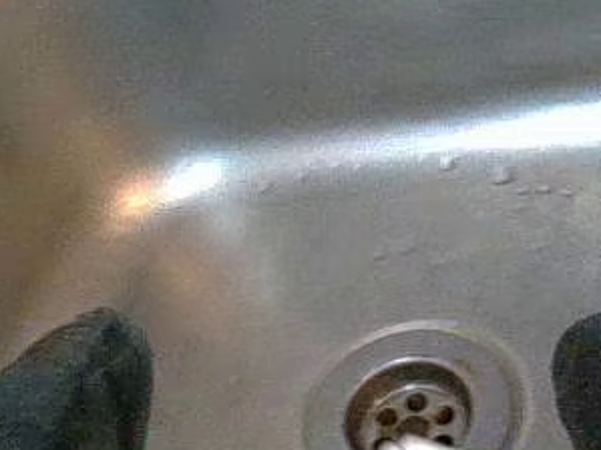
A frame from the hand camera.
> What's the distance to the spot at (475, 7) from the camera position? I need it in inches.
The camera is 13.1 in from the spot at (475, 7).
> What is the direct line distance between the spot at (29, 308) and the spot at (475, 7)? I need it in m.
Just about 0.238 m.
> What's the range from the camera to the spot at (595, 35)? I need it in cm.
About 32.6 cm.
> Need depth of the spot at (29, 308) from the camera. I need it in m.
Its depth is about 0.379 m.
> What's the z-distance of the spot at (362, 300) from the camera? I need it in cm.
35.3 cm from the camera.
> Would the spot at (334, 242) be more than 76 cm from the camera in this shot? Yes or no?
no
